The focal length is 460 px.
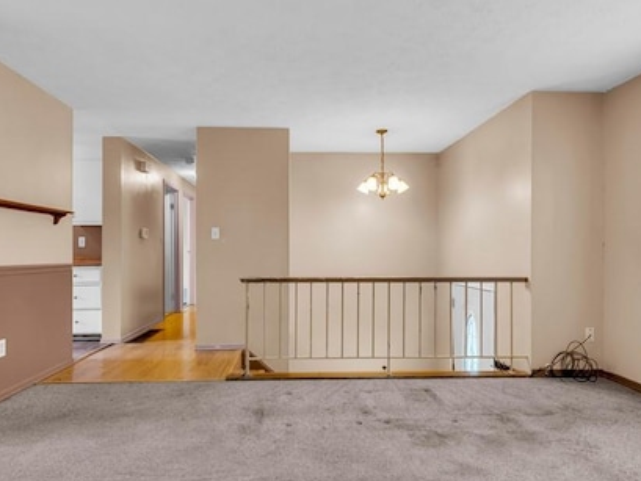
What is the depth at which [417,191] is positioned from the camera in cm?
723

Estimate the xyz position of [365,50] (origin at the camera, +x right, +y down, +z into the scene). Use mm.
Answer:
(330, -1390, 3377)

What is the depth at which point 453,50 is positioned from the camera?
339 cm

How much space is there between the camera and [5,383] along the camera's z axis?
139 inches

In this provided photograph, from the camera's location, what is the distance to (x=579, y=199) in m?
4.33

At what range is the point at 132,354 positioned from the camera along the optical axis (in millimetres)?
5074

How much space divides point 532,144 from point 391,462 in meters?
3.22

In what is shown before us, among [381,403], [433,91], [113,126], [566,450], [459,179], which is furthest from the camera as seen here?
[459,179]

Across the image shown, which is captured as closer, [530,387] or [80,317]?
[530,387]

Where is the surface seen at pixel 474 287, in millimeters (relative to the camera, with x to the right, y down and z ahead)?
(1999, 616, 5990)

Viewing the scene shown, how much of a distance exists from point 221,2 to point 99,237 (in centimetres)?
502

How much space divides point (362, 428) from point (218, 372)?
1.87 metres

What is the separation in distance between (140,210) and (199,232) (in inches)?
64.2

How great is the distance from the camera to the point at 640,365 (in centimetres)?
386

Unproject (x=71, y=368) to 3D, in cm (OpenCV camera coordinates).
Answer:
(-245, 126, 442)

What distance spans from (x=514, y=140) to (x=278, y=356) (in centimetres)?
343

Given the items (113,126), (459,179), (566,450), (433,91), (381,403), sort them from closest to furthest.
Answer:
1. (566,450)
2. (381,403)
3. (433,91)
4. (113,126)
5. (459,179)

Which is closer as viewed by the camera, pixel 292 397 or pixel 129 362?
pixel 292 397

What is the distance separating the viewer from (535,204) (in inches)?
171

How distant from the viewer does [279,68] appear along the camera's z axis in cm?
368

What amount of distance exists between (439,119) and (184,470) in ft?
14.5

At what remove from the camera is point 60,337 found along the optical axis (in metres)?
4.35

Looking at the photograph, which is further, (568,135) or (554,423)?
(568,135)
